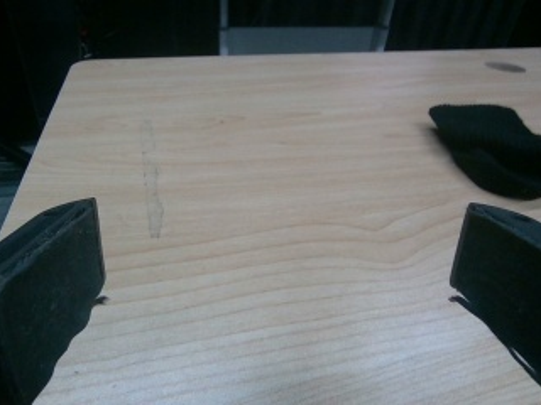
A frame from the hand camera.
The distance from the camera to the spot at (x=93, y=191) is 0.22 meters.
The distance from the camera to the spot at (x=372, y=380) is 0.14 meters.
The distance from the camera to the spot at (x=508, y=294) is 0.08 meters.
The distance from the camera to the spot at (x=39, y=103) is 1.23 meters.
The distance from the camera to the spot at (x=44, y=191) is 0.22 meters.
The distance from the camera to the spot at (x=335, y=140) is 0.30 meters.
